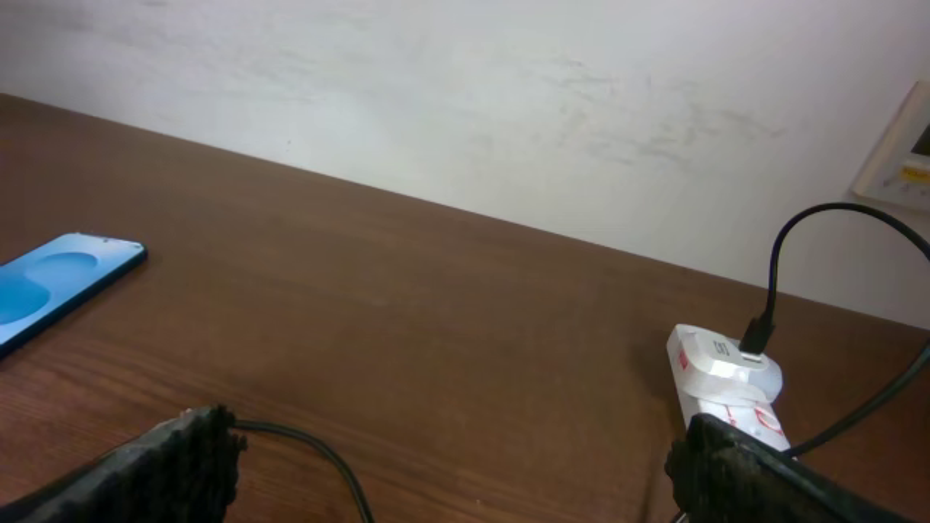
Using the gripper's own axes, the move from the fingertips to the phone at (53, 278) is 0.31 meters left, 0.09 meters down and 0.24 meters forward.
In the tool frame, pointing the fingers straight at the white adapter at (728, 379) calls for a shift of 0.19 meters right and 0.14 meters down.
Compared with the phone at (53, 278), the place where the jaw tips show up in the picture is lower.
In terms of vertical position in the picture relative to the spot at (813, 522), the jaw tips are further up.
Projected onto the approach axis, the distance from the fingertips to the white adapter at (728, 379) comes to 0.20 meters.
